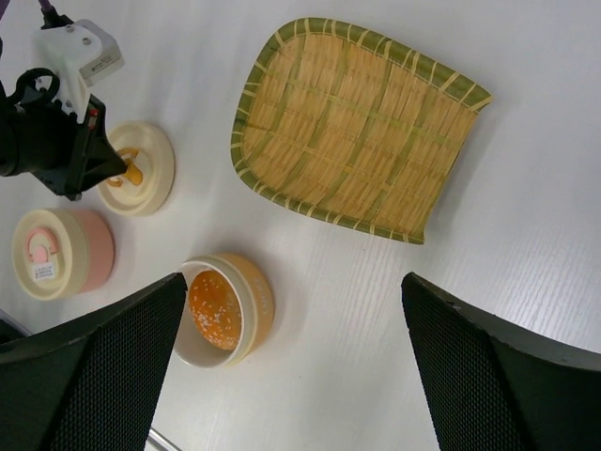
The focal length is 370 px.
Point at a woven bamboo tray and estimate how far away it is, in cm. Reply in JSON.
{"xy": [353, 124], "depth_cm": 33.9}
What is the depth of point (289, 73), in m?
0.35
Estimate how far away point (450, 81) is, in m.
0.28
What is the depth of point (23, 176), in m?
0.57
